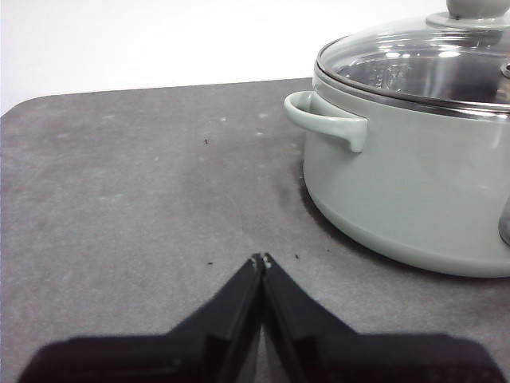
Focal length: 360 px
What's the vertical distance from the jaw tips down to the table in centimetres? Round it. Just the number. 12
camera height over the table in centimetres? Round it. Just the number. 21
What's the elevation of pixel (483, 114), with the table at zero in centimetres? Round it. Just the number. 14
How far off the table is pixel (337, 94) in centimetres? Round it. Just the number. 13
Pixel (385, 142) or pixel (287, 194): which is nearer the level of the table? pixel (287, 194)
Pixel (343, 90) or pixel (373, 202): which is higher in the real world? pixel (343, 90)
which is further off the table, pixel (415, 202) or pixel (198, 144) pixel (415, 202)
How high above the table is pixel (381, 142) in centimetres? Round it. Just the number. 11
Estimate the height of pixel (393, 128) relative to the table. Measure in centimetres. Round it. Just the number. 12
